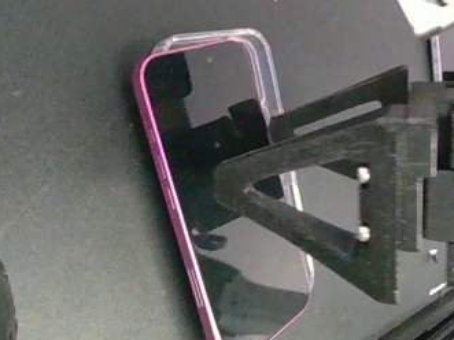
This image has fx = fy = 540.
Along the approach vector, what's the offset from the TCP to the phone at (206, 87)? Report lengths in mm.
~169 mm
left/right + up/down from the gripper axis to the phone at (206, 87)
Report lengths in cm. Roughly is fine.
2 cm left; 3 cm down
